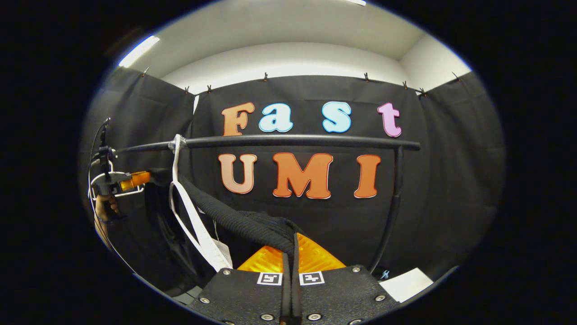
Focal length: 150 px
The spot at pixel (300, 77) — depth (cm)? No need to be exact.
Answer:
around 96 cm
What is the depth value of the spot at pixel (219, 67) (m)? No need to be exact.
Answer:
around 1.29 m
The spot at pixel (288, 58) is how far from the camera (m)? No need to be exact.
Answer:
around 1.15 m
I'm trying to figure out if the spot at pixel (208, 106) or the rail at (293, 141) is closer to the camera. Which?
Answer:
the rail at (293, 141)
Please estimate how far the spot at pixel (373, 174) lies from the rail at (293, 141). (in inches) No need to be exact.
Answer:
around 33 in
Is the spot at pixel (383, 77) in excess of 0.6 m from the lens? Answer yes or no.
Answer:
yes
